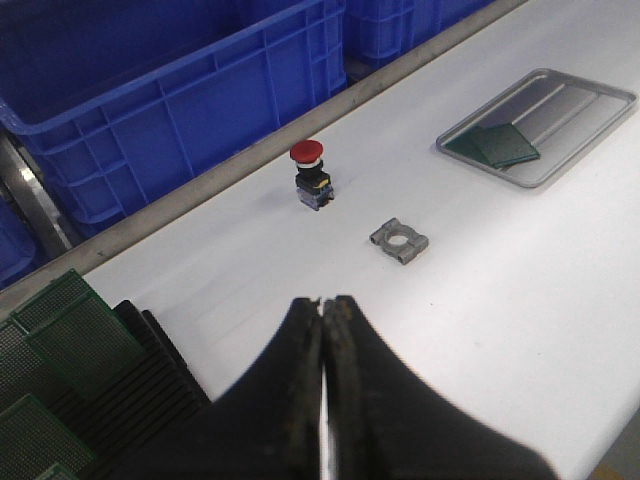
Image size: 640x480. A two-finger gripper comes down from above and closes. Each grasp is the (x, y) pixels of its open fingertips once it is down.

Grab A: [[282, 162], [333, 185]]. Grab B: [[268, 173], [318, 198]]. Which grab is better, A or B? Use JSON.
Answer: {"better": "A", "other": "slips"}

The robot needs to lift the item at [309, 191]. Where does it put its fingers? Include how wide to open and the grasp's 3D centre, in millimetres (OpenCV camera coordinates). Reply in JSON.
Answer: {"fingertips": [[287, 176], [335, 165]], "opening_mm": 57, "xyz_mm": [-11, -54, 567]}

